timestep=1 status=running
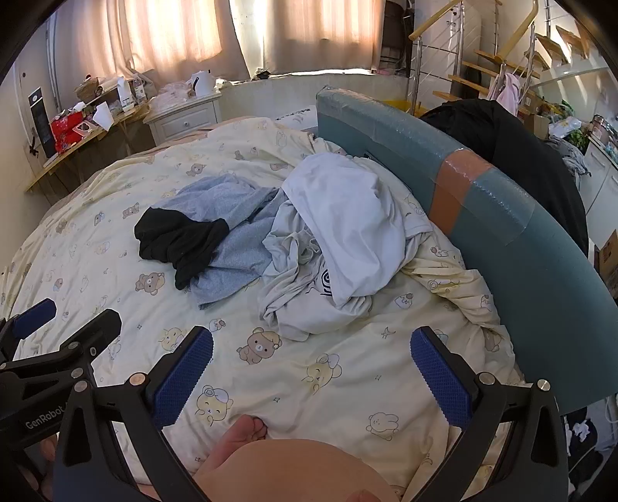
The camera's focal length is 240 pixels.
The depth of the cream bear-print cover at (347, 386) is 29.7 cm.
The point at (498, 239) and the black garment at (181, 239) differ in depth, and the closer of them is the point at (498, 239).
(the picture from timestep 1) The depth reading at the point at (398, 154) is 39.0 cm.
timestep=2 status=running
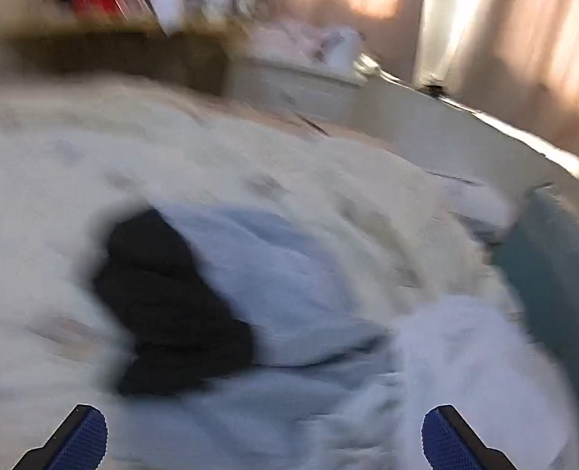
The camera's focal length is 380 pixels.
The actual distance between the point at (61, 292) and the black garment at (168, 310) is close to 15.3 cm.
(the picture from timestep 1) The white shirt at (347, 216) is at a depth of 38.2 cm.
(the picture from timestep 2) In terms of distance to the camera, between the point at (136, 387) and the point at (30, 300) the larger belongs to the point at (30, 300).
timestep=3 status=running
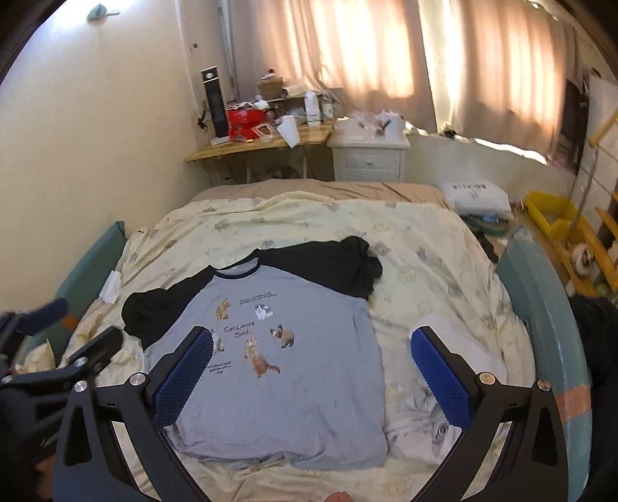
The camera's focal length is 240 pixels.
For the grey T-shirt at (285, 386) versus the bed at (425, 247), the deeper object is the bed.
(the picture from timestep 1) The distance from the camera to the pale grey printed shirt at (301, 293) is 38.1 cm.
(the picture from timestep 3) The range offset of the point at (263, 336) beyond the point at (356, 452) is 22.6 cm.
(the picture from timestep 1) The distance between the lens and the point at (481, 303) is 29.1 cm.
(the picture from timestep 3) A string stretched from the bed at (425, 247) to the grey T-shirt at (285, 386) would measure 55.8 cm.
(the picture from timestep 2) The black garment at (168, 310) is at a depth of 34.1 cm.
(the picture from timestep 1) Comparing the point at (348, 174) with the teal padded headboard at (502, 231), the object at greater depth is the point at (348, 174).
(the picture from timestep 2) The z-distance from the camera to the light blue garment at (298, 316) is 34.7 cm.
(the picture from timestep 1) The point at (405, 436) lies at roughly 24.7 cm from the camera.
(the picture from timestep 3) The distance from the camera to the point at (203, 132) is 133.9 cm.
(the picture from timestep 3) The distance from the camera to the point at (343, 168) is 142.1 cm.
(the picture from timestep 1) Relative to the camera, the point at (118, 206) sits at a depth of 56.5 cm.
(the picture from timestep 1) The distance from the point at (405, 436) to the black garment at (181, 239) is 50.8 cm.
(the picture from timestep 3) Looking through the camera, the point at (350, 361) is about 51.4 cm away.
